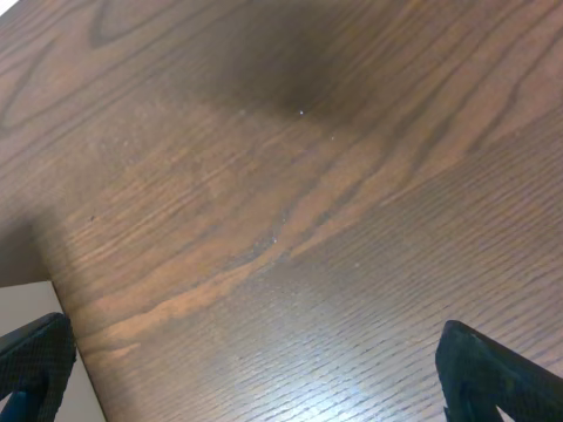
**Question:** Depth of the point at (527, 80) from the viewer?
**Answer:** 26.2 cm

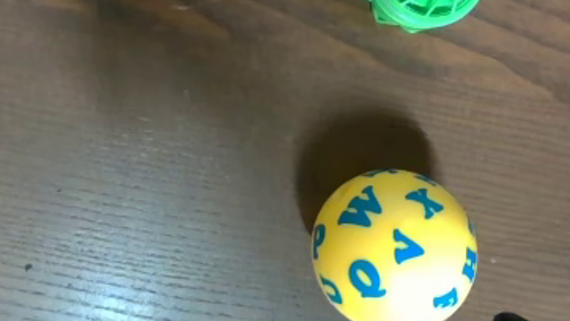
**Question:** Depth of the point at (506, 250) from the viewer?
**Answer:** 26.6 cm

